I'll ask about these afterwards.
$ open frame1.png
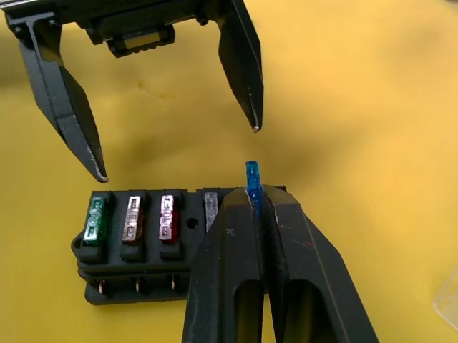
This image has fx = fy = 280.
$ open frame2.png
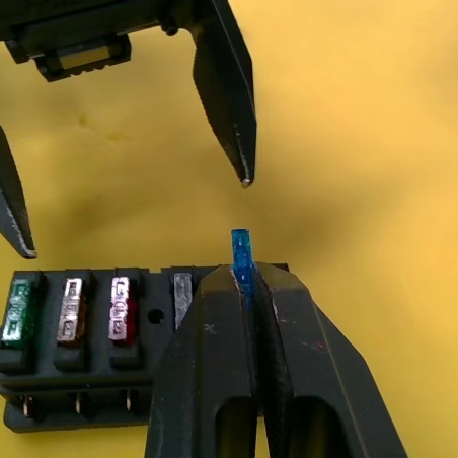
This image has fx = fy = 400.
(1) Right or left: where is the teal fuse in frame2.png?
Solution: left
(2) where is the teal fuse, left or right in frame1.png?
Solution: left
